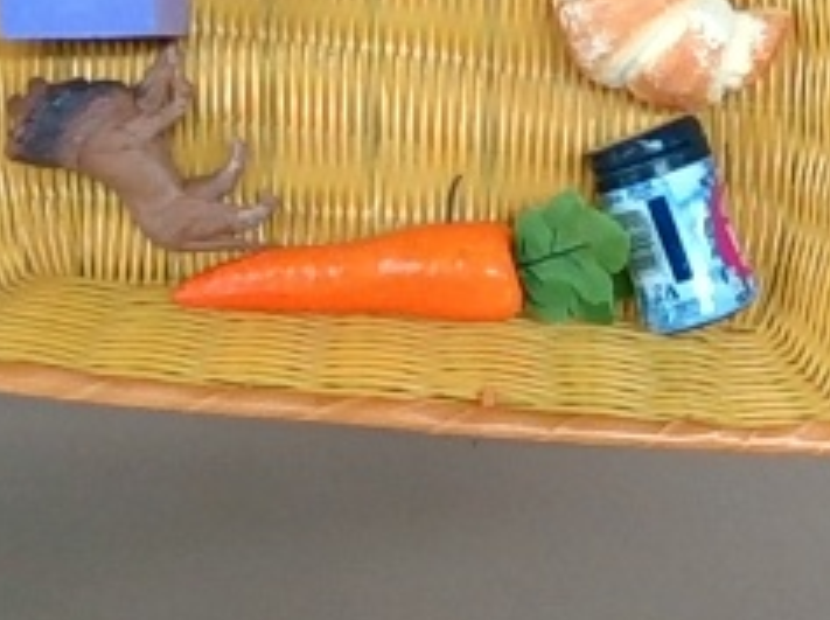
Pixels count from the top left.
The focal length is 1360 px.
**Which edge of the image, right or left, should be trimmed inward to remove the brown toy animal at column 127, row 148 while keeping the small can at column 677, row 229?**
left

**If the small can at column 677, row 229 were knocked straight sideways toward the closer of the photo's left and right edges, which edge would it head for, right or left?**
right

**If a waterline drawn on the image rose steadily from its bottom edge, which of the carrot at column 358, row 271 or the brown toy animal at column 127, row 148 would it reach first?**
the carrot

**Suppose I rotate this shot 90° counterclockwise to make it portrait. Will the brown toy animal at column 127, row 148 sit lower or higher in the frame than the carrot at column 358, row 271?**
lower

